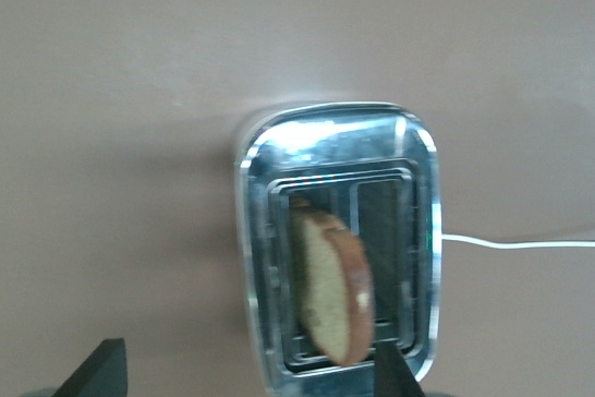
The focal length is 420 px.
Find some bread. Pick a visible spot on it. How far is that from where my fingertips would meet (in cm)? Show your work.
Where the fingertips would meet: pixel (255, 351), depth ~ 16.4 cm
Bread: pixel (335, 295), depth ~ 28.6 cm
Ahead = object depth - fingertip depth = 28.6 - 16.4 = 12.2 cm
Right of the fingertips ~ 4.6 cm
Down from the fingertips ~ 0.6 cm
Straight-line distance = sqrt(ahead**2 + right**2 + down**2) = sqrt(12.2**2 + 4.6**2 + 0.6**2) = 13.1 cm
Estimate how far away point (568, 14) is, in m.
0.50
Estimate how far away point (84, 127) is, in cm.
45.2
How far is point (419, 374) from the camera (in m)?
0.36
